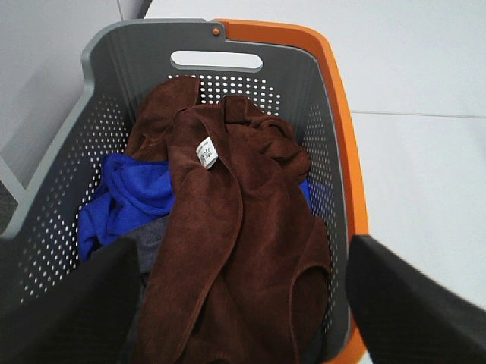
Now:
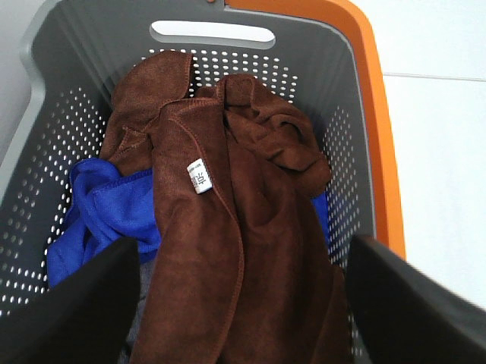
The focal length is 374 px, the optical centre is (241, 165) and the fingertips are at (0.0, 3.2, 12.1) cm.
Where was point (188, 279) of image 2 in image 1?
[198, 218]
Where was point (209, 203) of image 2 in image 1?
[214, 173]
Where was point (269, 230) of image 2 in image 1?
[262, 191]
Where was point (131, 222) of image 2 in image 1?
[150, 191]
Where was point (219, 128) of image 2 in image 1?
[221, 126]
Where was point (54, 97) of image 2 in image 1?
[98, 95]
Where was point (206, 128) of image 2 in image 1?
[212, 121]
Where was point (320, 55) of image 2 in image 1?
[296, 74]
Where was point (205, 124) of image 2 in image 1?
[211, 119]
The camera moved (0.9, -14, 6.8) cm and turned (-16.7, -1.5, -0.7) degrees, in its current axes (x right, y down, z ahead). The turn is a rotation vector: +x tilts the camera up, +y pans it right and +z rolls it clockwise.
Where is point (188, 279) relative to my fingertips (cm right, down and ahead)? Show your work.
In image 1: (198, 218)
Lens distortion: small
Corrected for the turn = (198, 218) rotated by (16.7, 1.5, 0.7) degrees = (208, 108)
Parallax in y = 108 - 279 = -171 px
Pixels from centre = 108 - 165 = -57 px
Depth = (focal length * move down - pixels from centre * move ahead) / parallax = (374 * (-14) - (-57) * 6.8) / (-171) = (-5236 - (-387.6)) / (-171) = -4848.4 / (-171) = 28.4 cm
Right of the camera = (x - centre x) * depth / focal length = (188 - 241) * 28.4 / 374 = -4.0 cm
Down from the camera = (y - centre y) * depth / focal length = (279 - 165) * 28.4 / 374 = 8.7 cm
From the fingertips = (right, down, depth) - fingertips = (-4.0, 8.7, 28.4) - (0.0, 3.2, 12.1) = (-4.0, 5.5, 16.3) cm
If I closed now, would that point be between the fingertips? no
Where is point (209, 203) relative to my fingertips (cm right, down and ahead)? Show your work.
In image 1: (214, 173)
Lens distortion: small
Corrected for the turn = (214, 173) rotated by (16.7, 1.5, 0.7) degrees = (224, 61)
Parallax in y = 61 - 203 = -142 px
Pixels from centre = 61 - 165 = -104 px
Depth = (focal length * move down - pixels from centre * move ahead) / parallax = (374 * (-14) - (-104) * 6.8) / (-142) = (-5236 - (-707.2)) / (-142) = -4528.8 / (-142) = 31.9 cm
Right of the camera = (x - centre x) * depth / focal length = (209 - 241) * 31.9 / 374 = -2.7 cm
Down from the camera = (y - centre y) * depth / focal length = (203 - 165) * 31.9 / 374 = 3.2 cm
From the fingertips = (right, down, depth) - fingertips = (-2.7, 3.2, 31.9) - (0.0, 3.2, 12.1) = (-2.7, 0.0, 19.8) cm
If I closed now, would that point be between the fingertips? no
